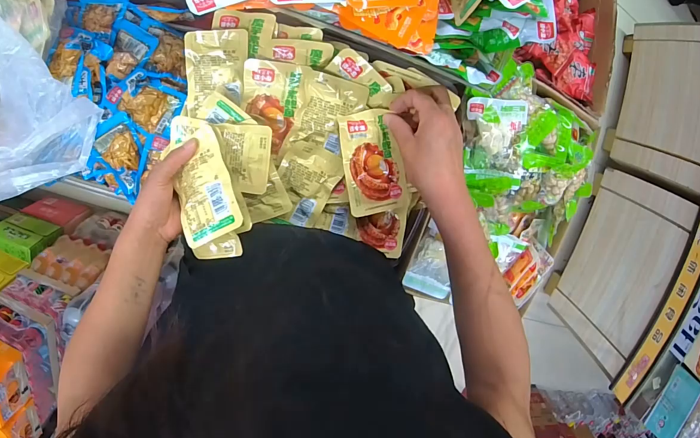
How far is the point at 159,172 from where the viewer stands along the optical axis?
347 millimetres

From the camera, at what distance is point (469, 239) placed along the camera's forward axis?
13.48 inches

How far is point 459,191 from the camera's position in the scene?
348 millimetres

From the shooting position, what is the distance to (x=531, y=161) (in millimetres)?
428

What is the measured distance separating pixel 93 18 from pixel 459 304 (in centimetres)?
53.9

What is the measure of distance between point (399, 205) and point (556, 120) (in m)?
0.241

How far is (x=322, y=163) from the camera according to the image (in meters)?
0.417

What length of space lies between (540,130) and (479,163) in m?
0.095

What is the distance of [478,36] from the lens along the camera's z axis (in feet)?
1.132

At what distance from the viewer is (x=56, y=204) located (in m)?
1.132

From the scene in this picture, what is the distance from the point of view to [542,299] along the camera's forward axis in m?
1.550

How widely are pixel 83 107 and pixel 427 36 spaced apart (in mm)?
328

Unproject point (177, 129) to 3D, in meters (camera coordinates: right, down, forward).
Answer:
(-0.187, -0.102, 0.367)

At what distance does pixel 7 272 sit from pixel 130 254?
87.5 centimetres

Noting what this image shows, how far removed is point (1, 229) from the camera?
2.718ft

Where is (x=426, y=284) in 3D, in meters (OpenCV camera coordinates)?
(0.111, 0.092, 0.513)

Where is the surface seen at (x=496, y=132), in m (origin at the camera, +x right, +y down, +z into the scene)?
(0.181, -0.103, 0.413)
